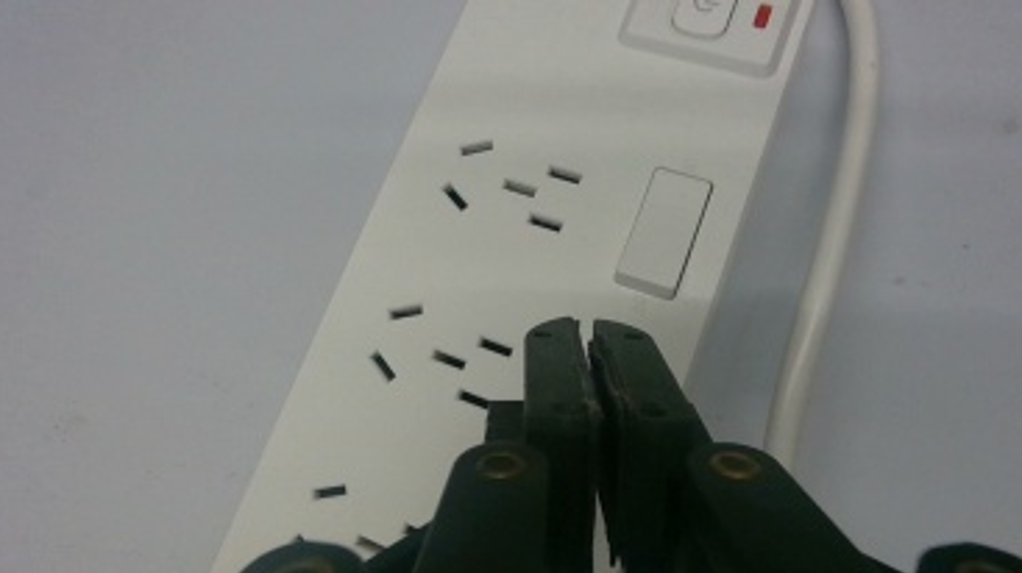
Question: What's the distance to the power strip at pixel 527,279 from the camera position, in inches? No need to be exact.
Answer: ~5 in

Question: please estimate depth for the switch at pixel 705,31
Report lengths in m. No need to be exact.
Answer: ~0.14 m

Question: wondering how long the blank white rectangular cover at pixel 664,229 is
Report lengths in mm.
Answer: ~29 mm

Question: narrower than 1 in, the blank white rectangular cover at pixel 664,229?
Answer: Yes

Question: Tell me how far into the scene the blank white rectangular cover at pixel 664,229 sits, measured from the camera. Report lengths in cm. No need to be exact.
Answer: ~14 cm

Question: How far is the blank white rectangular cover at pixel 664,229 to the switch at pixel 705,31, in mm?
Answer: ~51 mm

